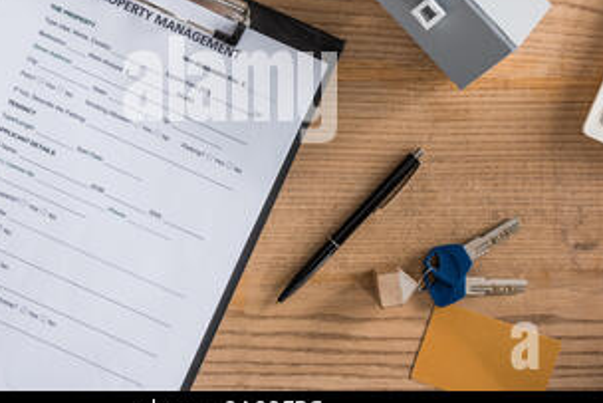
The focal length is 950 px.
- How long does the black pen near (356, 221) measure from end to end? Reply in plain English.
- My estimate is 13.5cm.
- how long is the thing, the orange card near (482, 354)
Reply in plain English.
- About 8.8cm, I think.
